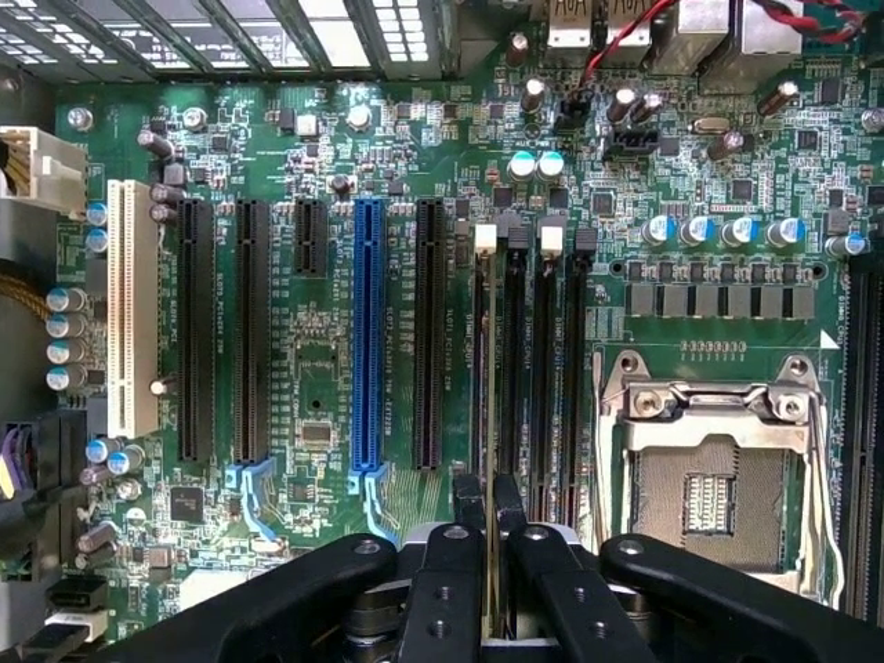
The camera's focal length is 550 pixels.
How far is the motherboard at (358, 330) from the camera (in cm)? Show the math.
Real span ≈ 27.0 cm
Edges: (52, 345), (849, 307)
Apparent span = √((849 - 52)² + (345 - 307)²) = 798 px
Depth = focal length × real span / apparent span = 550 × 27.0 / 798 = 18.6 cm
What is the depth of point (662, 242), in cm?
18.1
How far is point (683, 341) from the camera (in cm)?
18.2
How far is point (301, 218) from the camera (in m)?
0.180
